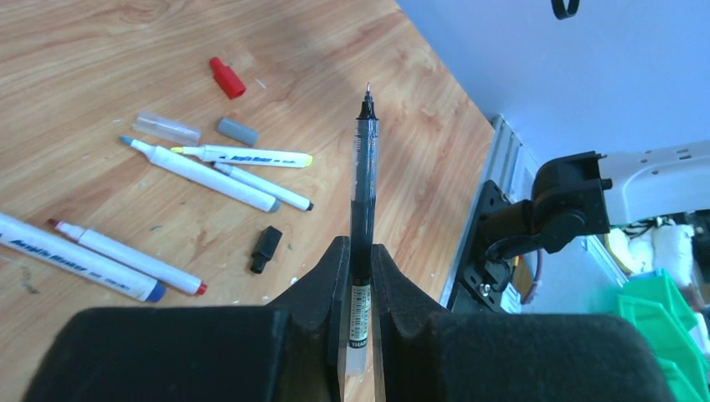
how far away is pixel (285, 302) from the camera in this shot 82 mm.
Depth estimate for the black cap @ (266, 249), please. 252 mm.
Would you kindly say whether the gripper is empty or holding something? The gripper is closed around a pen with its tip pointing up.
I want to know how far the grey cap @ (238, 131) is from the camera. 278 mm.
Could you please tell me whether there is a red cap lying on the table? Yes, there is.
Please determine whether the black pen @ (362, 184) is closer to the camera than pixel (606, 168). Yes.
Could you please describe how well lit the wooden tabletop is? The tabletop is brightly and fairly evenly lit, so the objects on it are easy to see.
